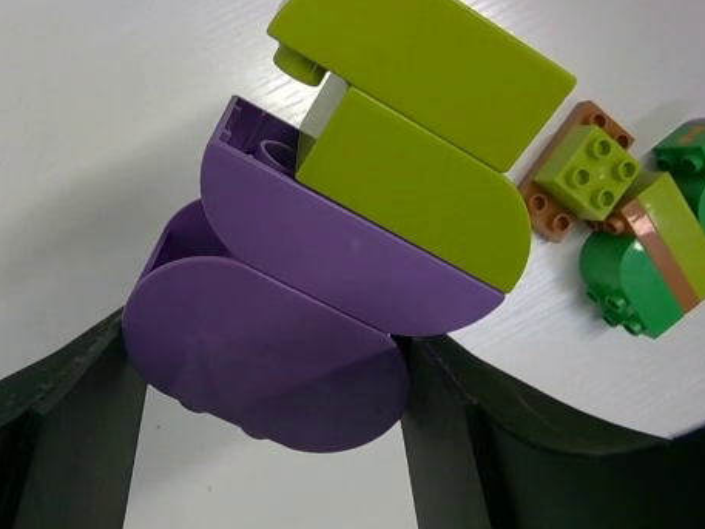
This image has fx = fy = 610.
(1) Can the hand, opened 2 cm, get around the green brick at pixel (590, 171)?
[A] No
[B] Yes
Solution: A
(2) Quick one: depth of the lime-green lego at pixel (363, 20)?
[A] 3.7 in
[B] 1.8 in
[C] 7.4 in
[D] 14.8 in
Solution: A
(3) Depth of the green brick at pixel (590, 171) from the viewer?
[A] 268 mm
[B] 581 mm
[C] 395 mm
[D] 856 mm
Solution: A
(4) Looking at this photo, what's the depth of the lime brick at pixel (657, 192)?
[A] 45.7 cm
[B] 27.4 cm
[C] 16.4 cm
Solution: B
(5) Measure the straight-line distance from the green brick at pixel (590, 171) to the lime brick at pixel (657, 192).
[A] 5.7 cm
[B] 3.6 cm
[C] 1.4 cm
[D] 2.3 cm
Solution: B
